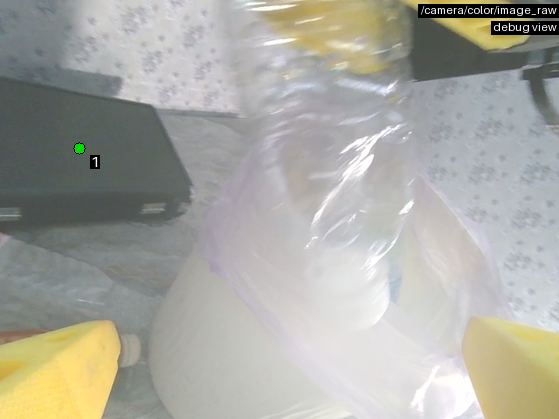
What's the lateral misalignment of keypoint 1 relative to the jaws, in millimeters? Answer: 268 mm to the left
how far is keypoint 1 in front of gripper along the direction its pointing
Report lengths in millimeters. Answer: 357 mm
